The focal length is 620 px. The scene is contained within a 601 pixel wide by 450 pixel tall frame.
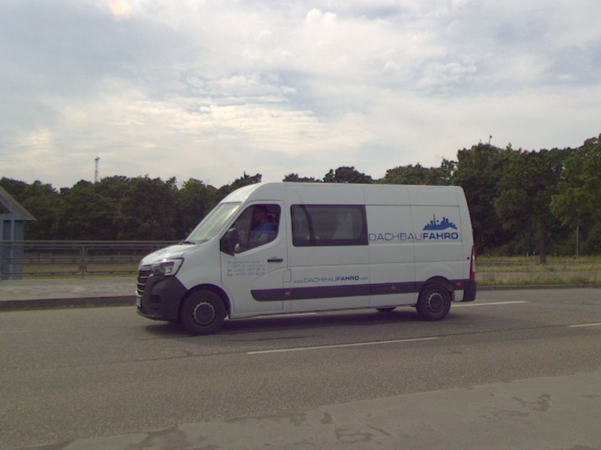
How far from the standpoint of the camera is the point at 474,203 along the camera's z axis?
11.8 meters

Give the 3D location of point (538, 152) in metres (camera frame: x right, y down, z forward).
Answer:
(22.54, -6.61, 57.92)

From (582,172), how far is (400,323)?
40.3m

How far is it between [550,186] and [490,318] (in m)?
48.6

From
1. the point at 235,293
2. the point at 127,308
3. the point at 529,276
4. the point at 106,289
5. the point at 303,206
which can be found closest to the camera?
the point at 235,293

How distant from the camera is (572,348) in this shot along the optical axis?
25.6 ft

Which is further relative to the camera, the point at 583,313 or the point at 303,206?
the point at 583,313

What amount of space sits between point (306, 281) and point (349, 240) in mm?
1048

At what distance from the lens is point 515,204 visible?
60.0m

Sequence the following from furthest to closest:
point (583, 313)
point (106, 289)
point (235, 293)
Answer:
point (106, 289) → point (583, 313) → point (235, 293)

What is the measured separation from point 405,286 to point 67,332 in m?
5.66

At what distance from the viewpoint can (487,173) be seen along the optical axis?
210ft

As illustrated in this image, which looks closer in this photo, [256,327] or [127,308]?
[256,327]

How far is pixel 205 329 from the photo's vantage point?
9800 millimetres

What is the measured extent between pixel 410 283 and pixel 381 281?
0.67 m

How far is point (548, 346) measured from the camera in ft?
26.1

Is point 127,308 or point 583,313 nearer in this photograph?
point 583,313

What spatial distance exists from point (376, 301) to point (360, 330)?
4.52 feet

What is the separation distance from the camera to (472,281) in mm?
11893

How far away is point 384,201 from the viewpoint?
11.0m

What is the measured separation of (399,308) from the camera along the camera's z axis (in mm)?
12264

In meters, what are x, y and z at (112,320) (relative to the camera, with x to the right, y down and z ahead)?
(-3.28, 1.60, 10.88)

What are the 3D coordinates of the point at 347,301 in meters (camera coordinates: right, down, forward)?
(0.81, 1.28, 10.60)
